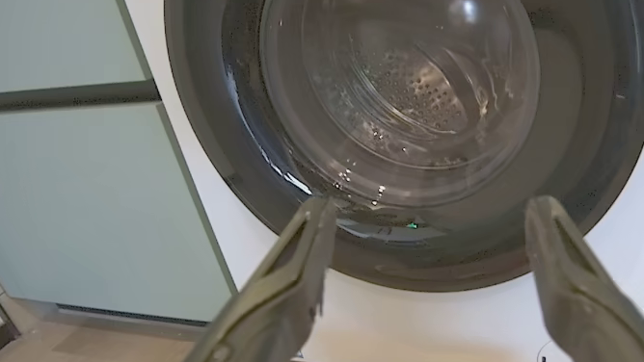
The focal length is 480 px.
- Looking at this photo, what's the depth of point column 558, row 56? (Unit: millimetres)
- 387 millimeters.
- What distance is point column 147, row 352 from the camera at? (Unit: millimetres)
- 975 millimeters.
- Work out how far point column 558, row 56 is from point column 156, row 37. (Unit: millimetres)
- 445 millimeters.
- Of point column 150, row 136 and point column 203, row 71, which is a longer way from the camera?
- Point column 150, row 136.
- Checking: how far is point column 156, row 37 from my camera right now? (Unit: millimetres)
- 582 millimeters.
